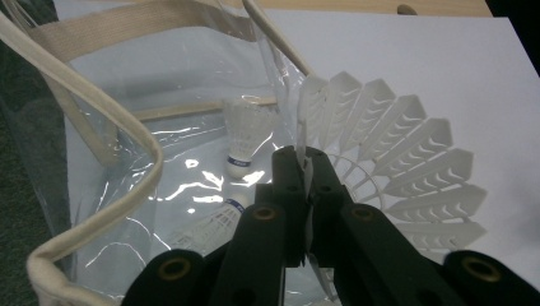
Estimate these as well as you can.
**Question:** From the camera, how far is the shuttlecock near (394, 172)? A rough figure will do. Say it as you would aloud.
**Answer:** Seventeen centimetres

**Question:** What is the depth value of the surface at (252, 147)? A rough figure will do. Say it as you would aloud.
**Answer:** Thirty centimetres

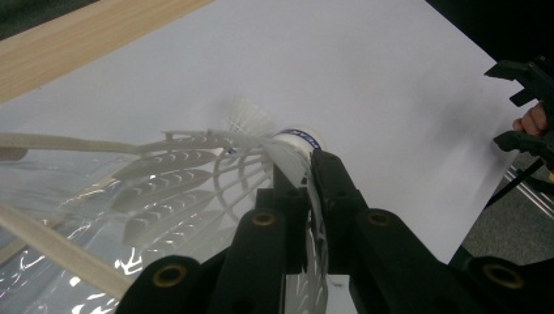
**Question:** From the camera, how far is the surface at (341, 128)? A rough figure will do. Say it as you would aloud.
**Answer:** Forty centimetres

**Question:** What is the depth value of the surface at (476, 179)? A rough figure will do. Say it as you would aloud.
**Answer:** Forty-three centimetres

